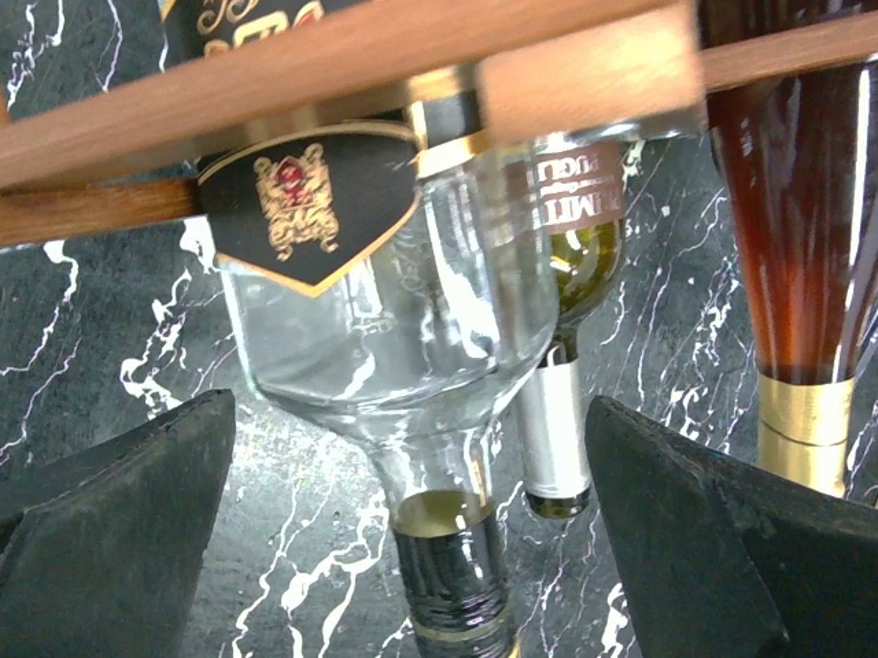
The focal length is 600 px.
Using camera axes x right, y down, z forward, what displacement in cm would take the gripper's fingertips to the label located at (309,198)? (-1.8, -4.3, -3.9)
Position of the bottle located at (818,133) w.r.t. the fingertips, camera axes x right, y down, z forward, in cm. (12.1, -7.7, 2.4)
